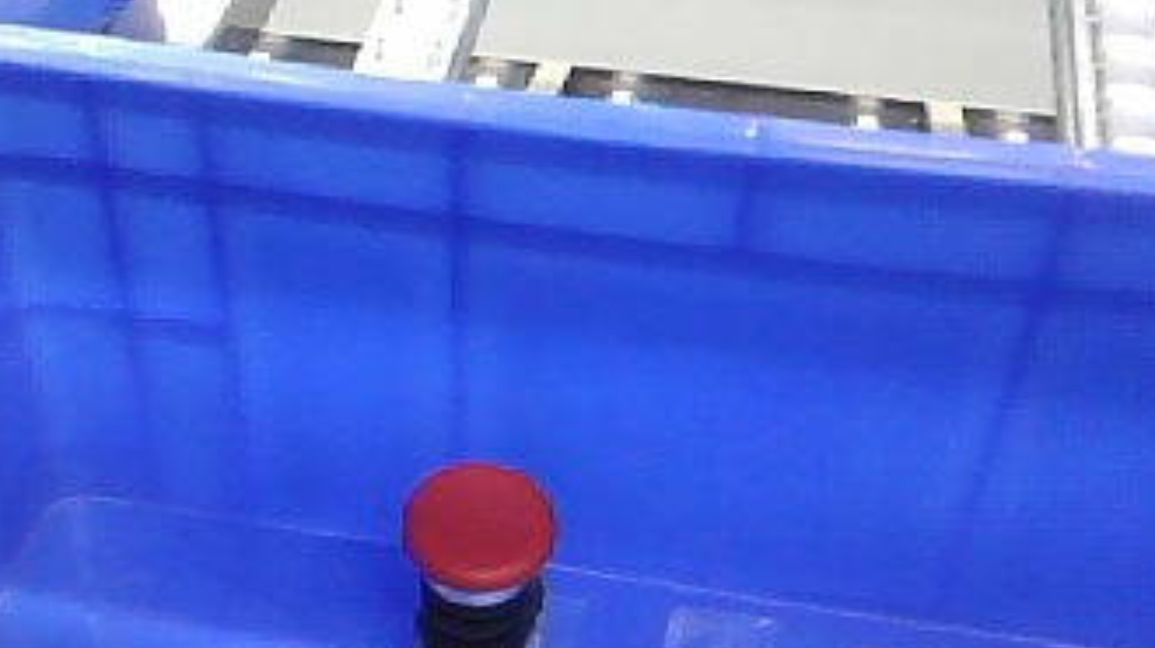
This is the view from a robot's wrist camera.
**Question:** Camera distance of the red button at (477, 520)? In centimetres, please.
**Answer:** It's 42.6 cm away.

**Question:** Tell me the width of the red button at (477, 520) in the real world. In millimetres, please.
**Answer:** Approximately 38 mm.

